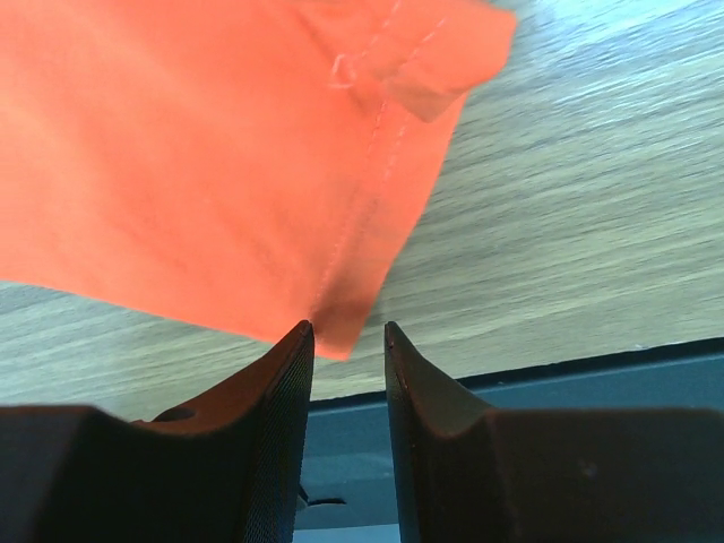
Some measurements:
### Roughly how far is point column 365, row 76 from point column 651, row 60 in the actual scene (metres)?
0.064 m

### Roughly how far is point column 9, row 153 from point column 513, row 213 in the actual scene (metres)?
0.140 m

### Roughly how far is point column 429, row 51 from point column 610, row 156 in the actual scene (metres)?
0.054 m

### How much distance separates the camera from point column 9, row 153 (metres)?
0.119 m

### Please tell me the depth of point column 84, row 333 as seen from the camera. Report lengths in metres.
0.172 m

